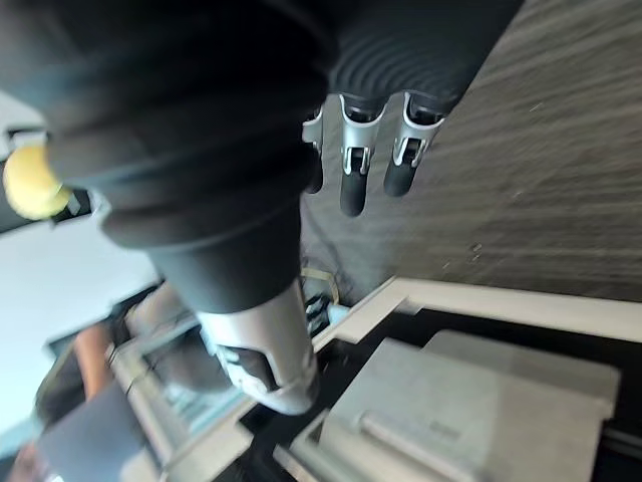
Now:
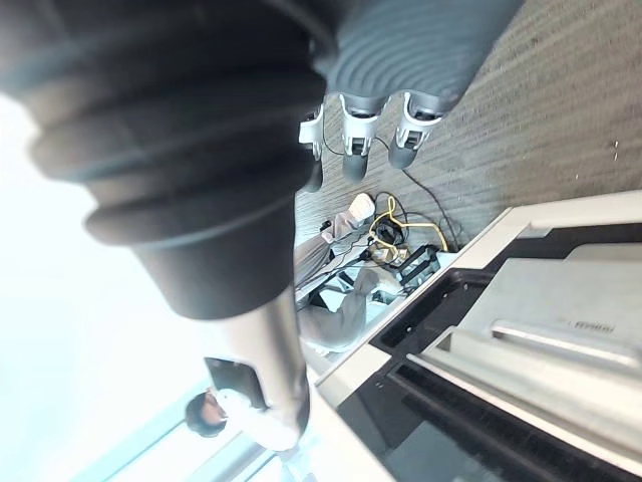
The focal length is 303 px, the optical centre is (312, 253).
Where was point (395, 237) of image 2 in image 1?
hidden
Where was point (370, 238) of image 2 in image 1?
hidden
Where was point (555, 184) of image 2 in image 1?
[429, 267]
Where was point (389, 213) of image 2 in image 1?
hidden
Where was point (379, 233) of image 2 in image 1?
hidden
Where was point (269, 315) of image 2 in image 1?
on the gripper
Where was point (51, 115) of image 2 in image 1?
on the gripper
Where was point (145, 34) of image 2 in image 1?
on the gripper
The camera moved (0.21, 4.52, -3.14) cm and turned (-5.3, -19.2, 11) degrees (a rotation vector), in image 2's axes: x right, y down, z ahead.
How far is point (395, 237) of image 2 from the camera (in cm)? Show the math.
Same point in image 1: hidden, so can't triangulate
Estimated depth ≈ 140.8 cm
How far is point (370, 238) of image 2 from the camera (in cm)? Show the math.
Same point in image 1: hidden, so can't triangulate
Estimated depth ≈ 149.9 cm
